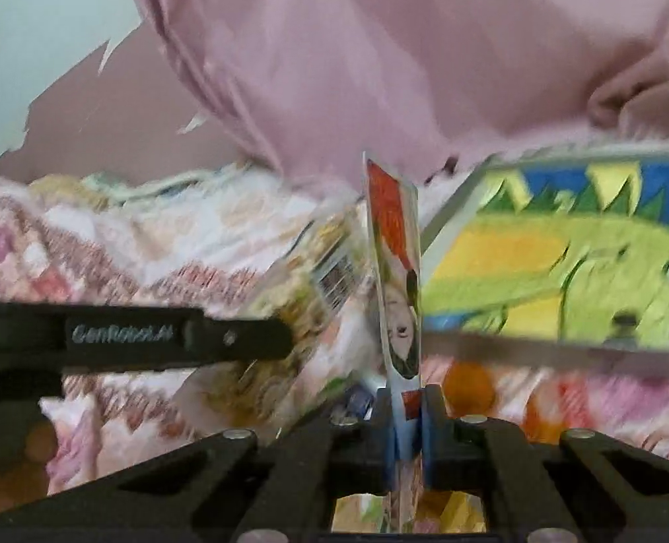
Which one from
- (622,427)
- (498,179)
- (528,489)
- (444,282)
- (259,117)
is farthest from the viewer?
(259,117)

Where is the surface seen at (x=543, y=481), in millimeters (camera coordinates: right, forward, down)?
(32, 67, 33)

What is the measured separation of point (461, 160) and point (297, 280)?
1.691 ft

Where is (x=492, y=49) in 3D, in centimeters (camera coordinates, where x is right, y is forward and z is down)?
(20.6, 60.0, -30.5)

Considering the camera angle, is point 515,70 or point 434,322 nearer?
point 434,322

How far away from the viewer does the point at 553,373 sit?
28.8cm

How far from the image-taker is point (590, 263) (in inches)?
14.02

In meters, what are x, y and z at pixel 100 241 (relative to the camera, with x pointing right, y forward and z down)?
(-0.335, 0.648, -0.043)

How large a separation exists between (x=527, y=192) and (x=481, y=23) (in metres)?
0.27

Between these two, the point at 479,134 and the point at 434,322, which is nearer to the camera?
the point at 434,322

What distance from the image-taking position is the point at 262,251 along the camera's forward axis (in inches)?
22.25

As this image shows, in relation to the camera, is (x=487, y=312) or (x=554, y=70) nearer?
(x=487, y=312)

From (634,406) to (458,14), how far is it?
55.3 cm

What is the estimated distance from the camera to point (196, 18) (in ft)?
2.18

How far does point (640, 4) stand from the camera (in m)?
0.45

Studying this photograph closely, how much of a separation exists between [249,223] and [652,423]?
535 mm

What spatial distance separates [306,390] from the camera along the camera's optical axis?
0.36 metres

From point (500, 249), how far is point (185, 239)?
440mm

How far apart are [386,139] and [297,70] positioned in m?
0.17

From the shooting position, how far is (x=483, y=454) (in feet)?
0.28

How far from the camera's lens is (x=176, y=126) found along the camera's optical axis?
0.95m

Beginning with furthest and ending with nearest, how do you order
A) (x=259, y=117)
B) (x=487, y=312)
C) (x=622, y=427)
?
(x=259, y=117)
(x=487, y=312)
(x=622, y=427)

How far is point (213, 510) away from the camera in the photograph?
0.223 feet
